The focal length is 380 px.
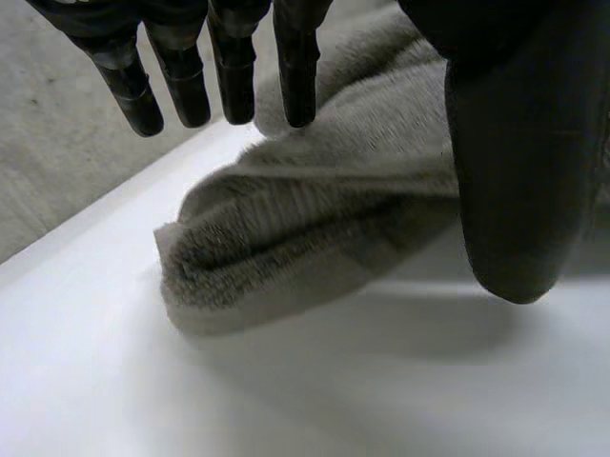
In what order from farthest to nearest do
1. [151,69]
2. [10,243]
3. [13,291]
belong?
1. [151,69]
2. [10,243]
3. [13,291]

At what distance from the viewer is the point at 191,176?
52.1cm

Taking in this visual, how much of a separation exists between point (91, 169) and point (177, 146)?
0.492ft

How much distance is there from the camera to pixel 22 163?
19.64 inches

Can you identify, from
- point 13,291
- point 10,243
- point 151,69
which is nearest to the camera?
point 13,291

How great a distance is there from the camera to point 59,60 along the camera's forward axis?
0.527 metres

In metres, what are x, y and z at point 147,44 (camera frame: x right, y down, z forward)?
(-0.263, -0.311, 0.615)

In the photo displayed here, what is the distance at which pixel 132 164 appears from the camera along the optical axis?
1.984 ft

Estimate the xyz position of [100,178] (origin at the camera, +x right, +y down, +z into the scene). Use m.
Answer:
(-0.315, -0.082, 0.571)

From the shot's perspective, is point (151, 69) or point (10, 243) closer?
point (10, 243)

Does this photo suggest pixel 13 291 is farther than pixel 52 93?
No

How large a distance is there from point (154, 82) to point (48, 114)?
0.175m

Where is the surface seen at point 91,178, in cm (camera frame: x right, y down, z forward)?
(-32.4, -8.0, 56.1)

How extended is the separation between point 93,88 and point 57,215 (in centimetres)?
20.0

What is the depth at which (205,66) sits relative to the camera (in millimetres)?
697

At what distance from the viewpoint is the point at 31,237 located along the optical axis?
1.664 feet

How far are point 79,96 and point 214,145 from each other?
20.4cm

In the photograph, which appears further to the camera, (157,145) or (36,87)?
(157,145)

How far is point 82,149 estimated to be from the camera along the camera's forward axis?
551 mm

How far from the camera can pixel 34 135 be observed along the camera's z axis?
508 mm

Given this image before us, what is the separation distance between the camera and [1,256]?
0.484 metres

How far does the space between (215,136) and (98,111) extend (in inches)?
7.04

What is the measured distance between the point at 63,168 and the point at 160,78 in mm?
222
